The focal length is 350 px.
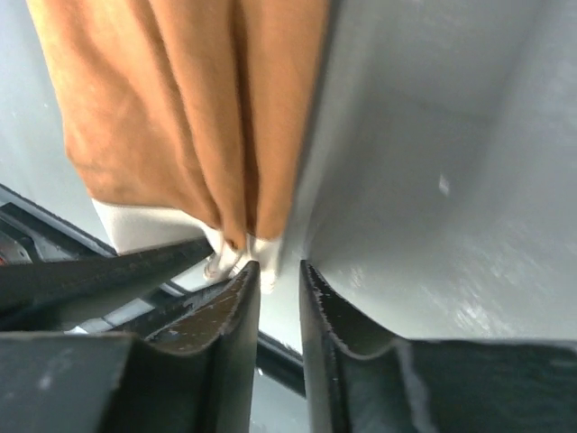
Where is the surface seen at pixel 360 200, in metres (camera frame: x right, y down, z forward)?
(0.025, -0.006, 0.122)

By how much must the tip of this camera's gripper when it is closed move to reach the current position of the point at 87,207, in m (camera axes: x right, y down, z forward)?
(-0.125, -0.028, 0.075)

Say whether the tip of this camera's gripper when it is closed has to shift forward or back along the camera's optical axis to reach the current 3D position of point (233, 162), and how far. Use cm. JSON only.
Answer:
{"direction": "back", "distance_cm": 3.4}

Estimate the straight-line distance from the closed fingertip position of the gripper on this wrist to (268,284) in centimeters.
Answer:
2.0

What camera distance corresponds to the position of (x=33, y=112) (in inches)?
7.69

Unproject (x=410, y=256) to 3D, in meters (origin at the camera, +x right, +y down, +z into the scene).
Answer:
(0.043, 0.013, 0.124)

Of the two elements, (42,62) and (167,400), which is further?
(42,62)

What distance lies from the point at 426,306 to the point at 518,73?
0.083m

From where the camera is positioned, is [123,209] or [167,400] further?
[123,209]

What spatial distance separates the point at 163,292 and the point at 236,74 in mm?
171

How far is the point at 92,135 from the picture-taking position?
130mm

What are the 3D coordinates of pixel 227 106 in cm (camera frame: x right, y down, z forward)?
(-1.8, -3.4, 10.5)

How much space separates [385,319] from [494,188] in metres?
0.072

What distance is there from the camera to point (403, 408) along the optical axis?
4.2cm

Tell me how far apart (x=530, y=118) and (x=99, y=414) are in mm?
103

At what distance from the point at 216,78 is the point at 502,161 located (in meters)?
0.081

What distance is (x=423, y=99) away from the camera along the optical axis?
0.095 m

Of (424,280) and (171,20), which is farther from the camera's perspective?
(424,280)

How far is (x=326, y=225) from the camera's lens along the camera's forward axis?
5.32 inches

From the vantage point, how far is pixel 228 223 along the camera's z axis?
12.8cm

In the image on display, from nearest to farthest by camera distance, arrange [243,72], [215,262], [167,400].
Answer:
[167,400] < [243,72] < [215,262]

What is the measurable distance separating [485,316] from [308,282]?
0.062m

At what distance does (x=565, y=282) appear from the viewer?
0.102 m

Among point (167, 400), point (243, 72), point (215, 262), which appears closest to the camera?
point (167, 400)

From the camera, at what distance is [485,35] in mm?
81

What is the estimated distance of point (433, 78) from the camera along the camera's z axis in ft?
0.300

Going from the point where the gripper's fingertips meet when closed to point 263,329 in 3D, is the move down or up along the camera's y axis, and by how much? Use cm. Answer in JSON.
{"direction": "down", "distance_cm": 4.1}
